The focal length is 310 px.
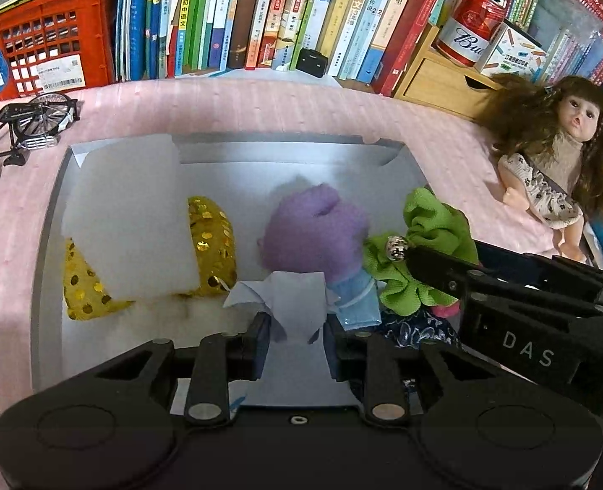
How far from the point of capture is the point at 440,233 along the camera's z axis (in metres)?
0.17

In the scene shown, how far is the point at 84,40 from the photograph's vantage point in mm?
209

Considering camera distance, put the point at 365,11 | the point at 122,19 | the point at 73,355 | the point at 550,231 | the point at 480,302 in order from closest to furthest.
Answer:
the point at 480,302 < the point at 73,355 < the point at 122,19 < the point at 365,11 < the point at 550,231

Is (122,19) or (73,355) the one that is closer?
(73,355)

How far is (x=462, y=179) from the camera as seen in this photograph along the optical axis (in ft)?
1.11

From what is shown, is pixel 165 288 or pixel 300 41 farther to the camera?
pixel 300 41

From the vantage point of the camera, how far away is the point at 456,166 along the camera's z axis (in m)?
0.35

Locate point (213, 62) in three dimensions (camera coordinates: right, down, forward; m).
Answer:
(-0.108, -0.226, 0.329)

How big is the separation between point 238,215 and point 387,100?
0.29 m

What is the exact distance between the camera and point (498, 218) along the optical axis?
1.064 ft

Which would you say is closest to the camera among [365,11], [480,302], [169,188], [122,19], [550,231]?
[480,302]

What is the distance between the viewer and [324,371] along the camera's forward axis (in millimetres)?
185

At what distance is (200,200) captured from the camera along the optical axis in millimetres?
197

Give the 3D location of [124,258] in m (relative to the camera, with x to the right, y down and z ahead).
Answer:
(-0.075, 0.006, 0.118)

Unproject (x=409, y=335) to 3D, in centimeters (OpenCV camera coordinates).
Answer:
(6.8, 5.7, 18.3)

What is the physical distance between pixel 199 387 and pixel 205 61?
1.237 feet

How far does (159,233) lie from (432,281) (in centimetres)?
13.1

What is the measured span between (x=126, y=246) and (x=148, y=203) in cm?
2.2

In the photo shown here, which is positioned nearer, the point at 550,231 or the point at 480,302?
the point at 480,302

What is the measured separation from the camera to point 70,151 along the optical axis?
18.4cm

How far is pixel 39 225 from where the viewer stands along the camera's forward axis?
0.18m

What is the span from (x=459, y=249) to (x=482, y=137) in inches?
14.07

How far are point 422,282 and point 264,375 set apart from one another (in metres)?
0.10
